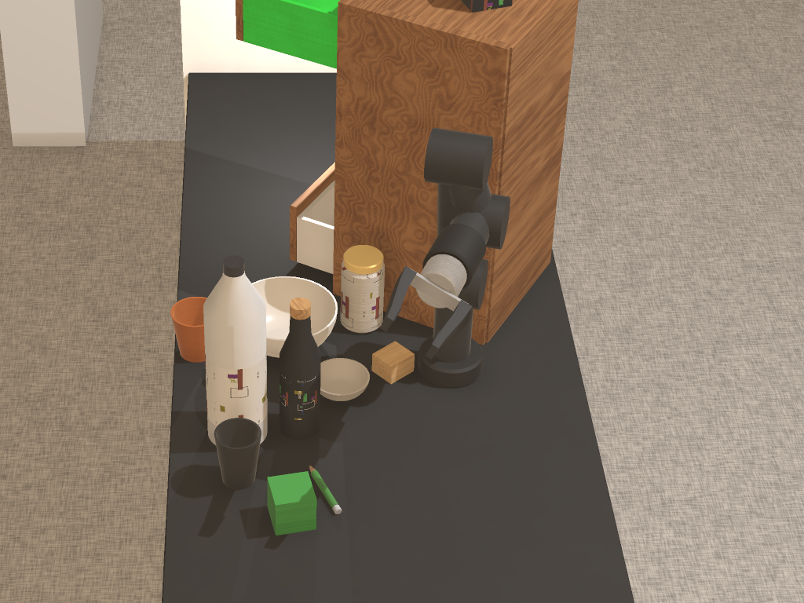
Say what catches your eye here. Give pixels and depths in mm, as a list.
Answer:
- cup (238, 451): 2509 mm

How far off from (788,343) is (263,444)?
1708 mm

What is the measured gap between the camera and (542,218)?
2.917m

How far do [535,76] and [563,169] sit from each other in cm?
185.6

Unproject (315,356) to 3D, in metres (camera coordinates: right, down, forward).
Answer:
(-0.124, 0.079, 2.578)

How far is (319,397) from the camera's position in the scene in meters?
2.631

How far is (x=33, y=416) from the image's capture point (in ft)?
12.106

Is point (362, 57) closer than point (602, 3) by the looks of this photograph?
Yes

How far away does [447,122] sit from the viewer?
8.688 feet

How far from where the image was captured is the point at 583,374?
152.22 inches

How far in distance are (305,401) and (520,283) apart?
1.603 feet

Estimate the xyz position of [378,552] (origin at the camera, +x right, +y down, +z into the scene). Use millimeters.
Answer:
(-32, 346, 2477)

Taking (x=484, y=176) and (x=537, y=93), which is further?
(x=537, y=93)

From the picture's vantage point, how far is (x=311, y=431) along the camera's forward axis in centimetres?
265.2

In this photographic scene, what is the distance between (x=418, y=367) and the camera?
279.0cm

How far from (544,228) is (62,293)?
1.471 m

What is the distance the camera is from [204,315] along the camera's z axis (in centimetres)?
251.4

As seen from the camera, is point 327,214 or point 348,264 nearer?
point 348,264
